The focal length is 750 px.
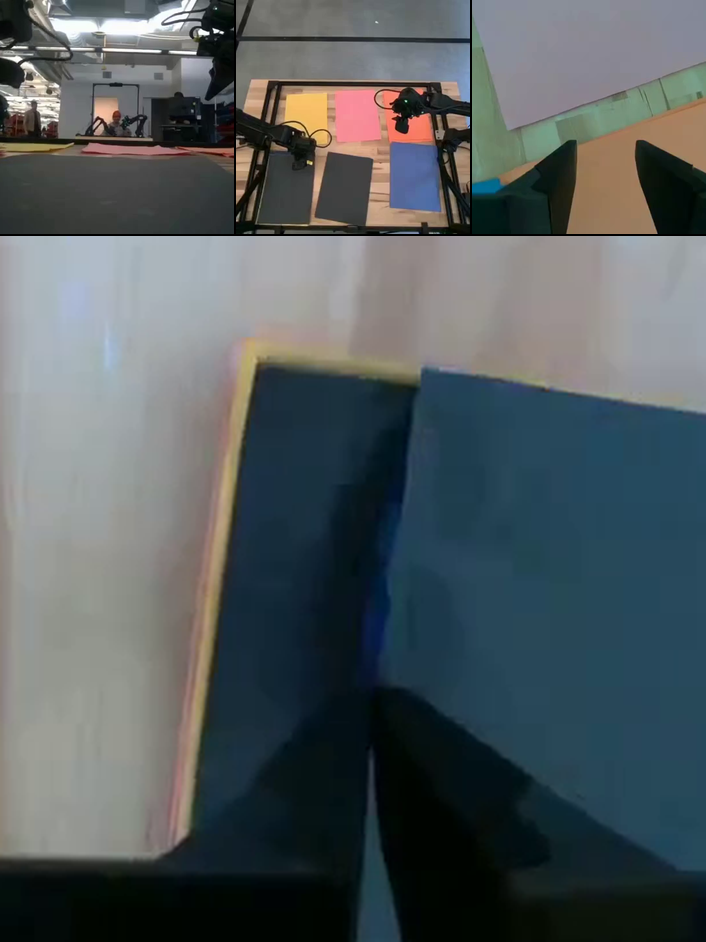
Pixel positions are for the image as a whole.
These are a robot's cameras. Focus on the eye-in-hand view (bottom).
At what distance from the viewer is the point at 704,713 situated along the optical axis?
0.131 metres

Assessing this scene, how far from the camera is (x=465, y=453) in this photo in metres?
0.117

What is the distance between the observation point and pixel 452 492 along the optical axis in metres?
0.118

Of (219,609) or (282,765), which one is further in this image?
(219,609)

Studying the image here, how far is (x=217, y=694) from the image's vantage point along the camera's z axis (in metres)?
0.120

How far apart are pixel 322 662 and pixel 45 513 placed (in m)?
0.050

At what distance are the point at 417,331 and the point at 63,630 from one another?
0.242 ft

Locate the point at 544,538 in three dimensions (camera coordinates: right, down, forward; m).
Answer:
(0.030, -0.008, 0.121)

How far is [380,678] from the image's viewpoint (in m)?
0.123

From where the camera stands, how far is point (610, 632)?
12.6cm

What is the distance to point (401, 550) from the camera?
118mm

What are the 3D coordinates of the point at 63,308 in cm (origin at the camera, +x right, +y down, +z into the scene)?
(-4.4, -4.2, 10.9)

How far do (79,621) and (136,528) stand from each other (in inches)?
0.70

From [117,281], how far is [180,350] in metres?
0.013

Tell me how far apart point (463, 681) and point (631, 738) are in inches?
1.24

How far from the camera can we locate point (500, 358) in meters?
0.120

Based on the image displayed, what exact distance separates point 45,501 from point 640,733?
0.347 feet

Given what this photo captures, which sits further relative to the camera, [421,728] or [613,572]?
[613,572]

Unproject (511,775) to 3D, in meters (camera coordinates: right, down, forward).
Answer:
(0.016, 0.019, 0.076)

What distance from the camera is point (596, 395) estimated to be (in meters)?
0.123

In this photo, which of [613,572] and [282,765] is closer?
[282,765]
